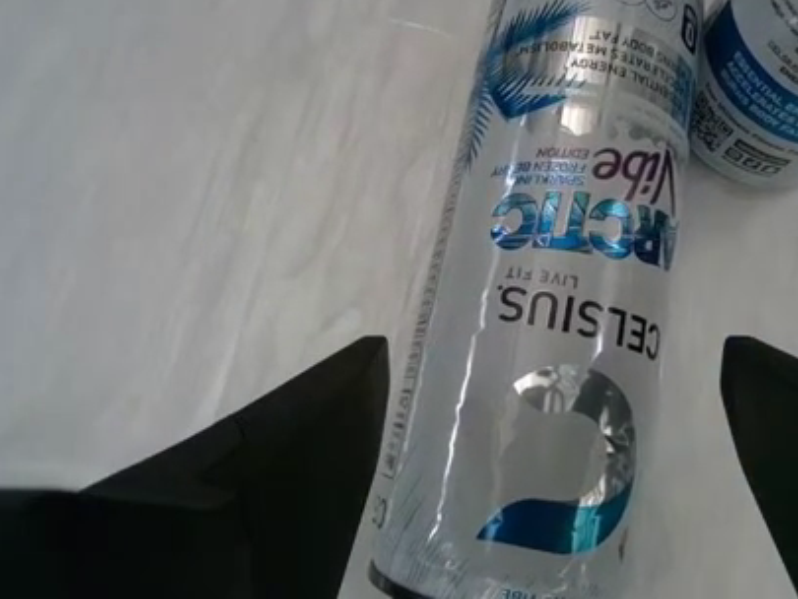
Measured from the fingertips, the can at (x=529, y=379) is 1.2 cm away.
